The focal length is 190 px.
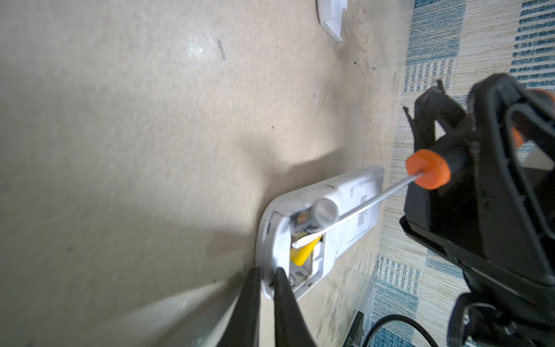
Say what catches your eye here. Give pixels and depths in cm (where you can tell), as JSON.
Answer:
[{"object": "orange-and-black screwdriver", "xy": [428, 172], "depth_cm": 9.7}, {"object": "yellow battery", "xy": [301, 256], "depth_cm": 10.1}, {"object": "white remote control", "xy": [350, 205]}]

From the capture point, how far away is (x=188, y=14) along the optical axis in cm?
5.9

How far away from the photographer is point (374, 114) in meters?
0.278

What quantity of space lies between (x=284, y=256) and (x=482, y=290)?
0.132 m

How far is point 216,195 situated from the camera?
0.076 m

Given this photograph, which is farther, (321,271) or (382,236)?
(382,236)

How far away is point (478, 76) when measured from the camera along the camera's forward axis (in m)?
0.432

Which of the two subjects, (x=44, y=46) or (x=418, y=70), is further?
(x=418, y=70)

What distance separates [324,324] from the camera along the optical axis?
8.40 inches

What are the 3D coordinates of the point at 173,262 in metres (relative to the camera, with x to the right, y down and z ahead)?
(-0.032, 0.030, 0.066)

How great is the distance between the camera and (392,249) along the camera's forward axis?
0.540m

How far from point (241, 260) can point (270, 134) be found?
0.059m

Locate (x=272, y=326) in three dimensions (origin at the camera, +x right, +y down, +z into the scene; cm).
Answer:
(0.4, 9.3, 12.1)

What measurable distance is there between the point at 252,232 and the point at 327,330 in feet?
0.688

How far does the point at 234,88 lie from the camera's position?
0.250 ft

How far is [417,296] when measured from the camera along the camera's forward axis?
1.675ft

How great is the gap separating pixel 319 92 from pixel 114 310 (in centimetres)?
14.1

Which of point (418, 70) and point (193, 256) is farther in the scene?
point (418, 70)
